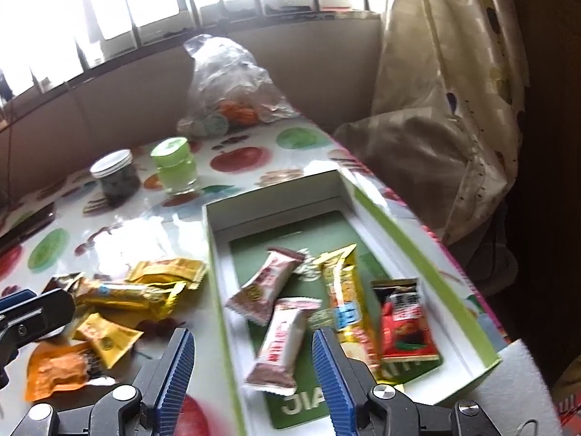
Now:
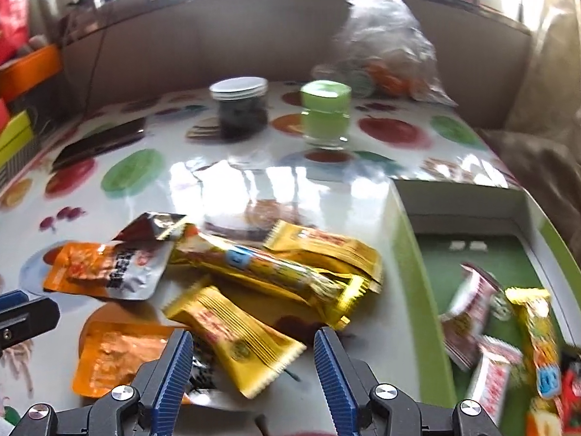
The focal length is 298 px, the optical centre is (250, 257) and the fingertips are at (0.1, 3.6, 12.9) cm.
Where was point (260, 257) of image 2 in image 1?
[116, 286]
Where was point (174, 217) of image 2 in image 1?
[72, 275]
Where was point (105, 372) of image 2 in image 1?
[42, 384]
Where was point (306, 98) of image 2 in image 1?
[156, 160]
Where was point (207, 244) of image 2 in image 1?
[88, 287]
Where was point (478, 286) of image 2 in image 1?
[271, 262]
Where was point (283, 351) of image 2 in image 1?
[131, 339]
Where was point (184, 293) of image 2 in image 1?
[79, 321]
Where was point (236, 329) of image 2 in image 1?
[102, 331]
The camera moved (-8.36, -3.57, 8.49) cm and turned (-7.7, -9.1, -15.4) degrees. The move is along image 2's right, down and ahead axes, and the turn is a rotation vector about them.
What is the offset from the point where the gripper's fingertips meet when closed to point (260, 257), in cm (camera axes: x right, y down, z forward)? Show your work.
In image 1: (116, 286)
Lens distortion: too large to triangulate
Estimated depth ≈ 17.8 cm
Right of the camera = (x - centre x) * depth / focal length = (260 - 250) * 17.8 / 298 = 0.6 cm
Down from the camera = (y - centre y) * depth / focal length = (257 - 257) * 17.8 / 298 = 0.0 cm
Offset = (right, down, depth) - fingertips = (0.6, 0.0, 17.8) - (0.1, 3.6, 12.9) = (0.5, -3.6, 4.9) cm
Is that point where the fingertips would close? no
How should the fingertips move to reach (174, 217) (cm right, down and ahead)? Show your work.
In image 1: (72, 275)
Lens distortion: too large to triangulate
Estimated depth ≈ 23.0 cm
Right of the camera ≈ -6.1 cm
Down from the camera ≈ -3.2 cm
Offset = (right, down, depth) - fingertips = (-6.1, -3.2, 23.0) - (0.1, 3.6, 12.9) = (-6.2, -6.8, 10.1) cm
Is that point where the fingertips would close? no
